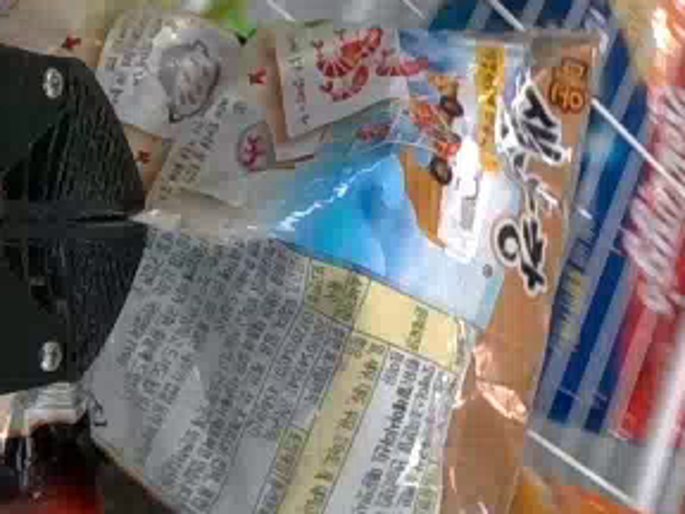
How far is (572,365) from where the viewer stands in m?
0.47

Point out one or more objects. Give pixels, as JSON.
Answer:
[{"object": "printed label panel", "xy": [305, 396]}]

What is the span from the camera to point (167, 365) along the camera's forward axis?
0.19 meters

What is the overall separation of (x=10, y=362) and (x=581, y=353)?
0.37 metres

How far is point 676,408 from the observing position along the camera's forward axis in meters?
0.46

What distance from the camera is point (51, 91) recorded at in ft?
0.51

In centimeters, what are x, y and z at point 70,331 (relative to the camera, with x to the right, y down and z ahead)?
(-4.4, 1.2, 16.1)

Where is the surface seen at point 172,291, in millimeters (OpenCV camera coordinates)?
(-32, 7, 187)

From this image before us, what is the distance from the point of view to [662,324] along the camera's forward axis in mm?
487

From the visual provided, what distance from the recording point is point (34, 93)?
0.493ft

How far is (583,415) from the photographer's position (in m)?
0.47

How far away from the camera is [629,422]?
1.541ft
